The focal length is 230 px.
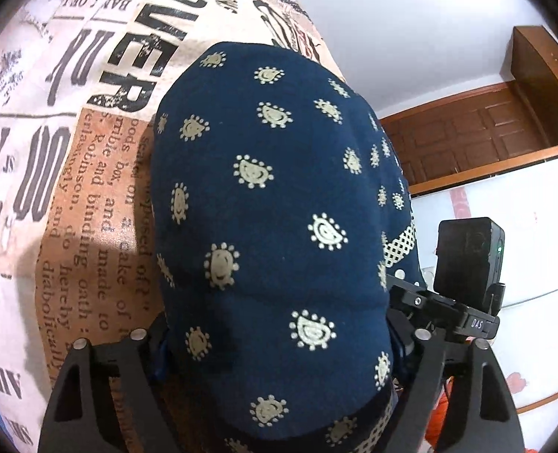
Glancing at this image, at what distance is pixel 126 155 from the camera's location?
0.339 ft

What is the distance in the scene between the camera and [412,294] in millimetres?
123

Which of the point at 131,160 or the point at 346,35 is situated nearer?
the point at 131,160

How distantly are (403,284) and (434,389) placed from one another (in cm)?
9.5

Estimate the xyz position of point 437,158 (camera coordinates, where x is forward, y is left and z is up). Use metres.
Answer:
(1.539, -1.342, 0.576)

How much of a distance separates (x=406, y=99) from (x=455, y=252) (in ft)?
7.141

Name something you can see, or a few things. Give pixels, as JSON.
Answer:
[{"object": "white cabinet", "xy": [522, 218]}, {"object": "bed cover", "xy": [76, 181]}, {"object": "wooden door", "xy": [477, 133]}, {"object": "folded navy garment", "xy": [273, 226]}]

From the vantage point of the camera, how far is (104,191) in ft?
0.306

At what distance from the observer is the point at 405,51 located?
1082mm

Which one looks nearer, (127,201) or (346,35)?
(127,201)

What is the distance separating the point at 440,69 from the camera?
3.865 ft

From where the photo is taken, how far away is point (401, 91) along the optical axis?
60.78 inches

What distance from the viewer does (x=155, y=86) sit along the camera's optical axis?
0.366 feet

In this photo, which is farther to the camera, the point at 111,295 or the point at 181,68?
the point at 181,68

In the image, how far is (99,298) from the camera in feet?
0.266

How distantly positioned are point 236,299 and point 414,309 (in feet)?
0.417

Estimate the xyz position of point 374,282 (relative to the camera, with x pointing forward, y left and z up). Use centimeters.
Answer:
(6.6, -3.0, -1.8)

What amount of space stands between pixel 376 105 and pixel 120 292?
2.291 metres
